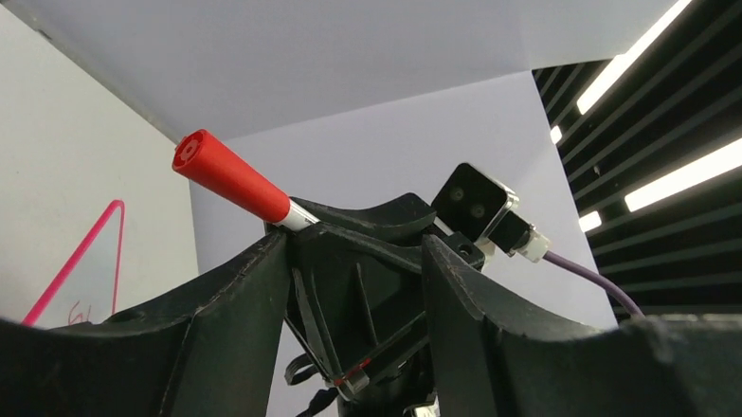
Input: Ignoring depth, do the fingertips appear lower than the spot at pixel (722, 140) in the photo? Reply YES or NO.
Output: YES
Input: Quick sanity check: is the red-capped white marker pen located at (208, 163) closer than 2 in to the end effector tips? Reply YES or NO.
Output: NO
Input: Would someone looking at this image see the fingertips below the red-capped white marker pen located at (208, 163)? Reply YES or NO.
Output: YES
